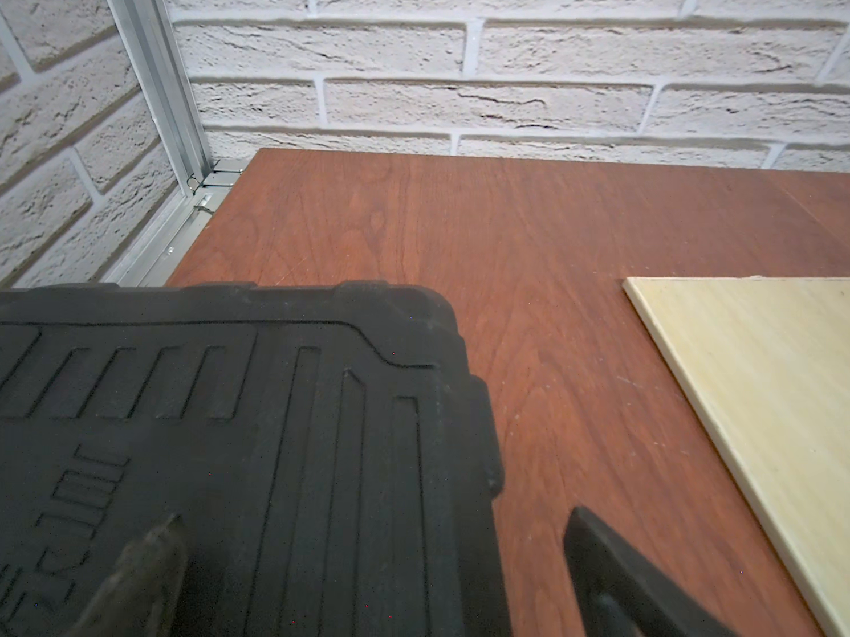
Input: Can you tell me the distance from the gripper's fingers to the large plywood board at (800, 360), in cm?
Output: 28.0
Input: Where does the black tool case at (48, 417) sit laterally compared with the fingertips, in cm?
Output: left by 11.1
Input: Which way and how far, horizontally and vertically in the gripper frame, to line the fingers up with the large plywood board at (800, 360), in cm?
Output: right by 24.7, down by 4.0
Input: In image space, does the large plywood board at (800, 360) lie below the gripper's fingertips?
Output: no
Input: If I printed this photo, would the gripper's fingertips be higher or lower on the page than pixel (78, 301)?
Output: lower
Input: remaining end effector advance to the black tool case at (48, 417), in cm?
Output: 3.6
